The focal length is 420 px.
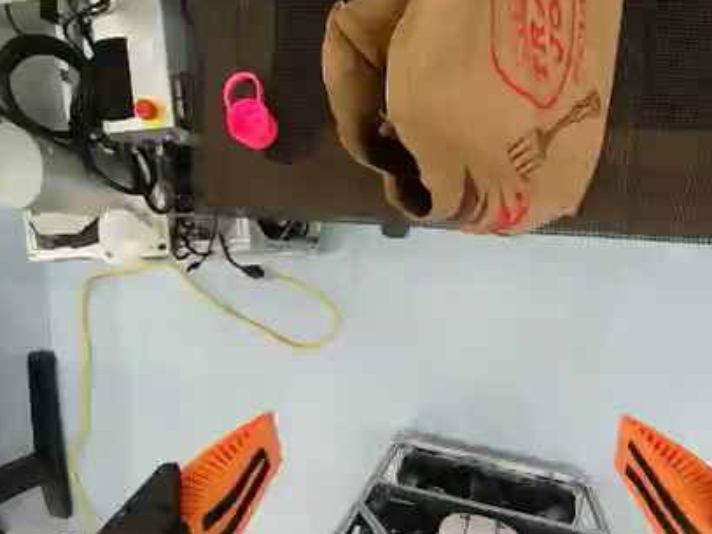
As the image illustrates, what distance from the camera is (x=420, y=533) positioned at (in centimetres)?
74.0

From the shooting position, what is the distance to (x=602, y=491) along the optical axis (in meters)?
1.003

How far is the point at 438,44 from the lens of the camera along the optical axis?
225mm

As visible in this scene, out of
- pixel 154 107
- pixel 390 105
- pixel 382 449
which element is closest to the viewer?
pixel 390 105

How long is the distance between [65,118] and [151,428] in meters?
0.969

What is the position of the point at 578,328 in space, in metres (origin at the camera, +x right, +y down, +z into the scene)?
(0.597, 0.160, 1.034)

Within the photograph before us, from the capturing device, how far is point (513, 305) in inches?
42.97

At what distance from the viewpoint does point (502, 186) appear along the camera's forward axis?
24.9 centimetres

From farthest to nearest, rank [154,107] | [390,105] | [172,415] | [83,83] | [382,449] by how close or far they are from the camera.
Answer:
[172,415] → [382,449] → [83,83] → [154,107] → [390,105]

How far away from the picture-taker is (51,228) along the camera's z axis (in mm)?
821

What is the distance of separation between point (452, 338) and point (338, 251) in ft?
1.334

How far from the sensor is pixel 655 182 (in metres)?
0.424

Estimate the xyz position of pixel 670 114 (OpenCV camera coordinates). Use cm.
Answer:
(33.8, -16.9, 42.1)

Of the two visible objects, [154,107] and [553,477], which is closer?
[154,107]

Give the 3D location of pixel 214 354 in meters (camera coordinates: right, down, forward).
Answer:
(-0.426, 0.277, 1.379)

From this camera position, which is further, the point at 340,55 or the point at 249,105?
the point at 249,105

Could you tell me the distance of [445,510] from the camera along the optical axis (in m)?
0.779

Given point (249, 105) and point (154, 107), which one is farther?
point (154, 107)

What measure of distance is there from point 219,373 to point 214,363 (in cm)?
3.6

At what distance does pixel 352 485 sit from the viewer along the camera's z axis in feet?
4.092

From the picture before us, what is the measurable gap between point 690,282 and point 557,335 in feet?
1.209

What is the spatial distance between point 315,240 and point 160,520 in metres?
1.049

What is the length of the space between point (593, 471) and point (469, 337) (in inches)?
21.03
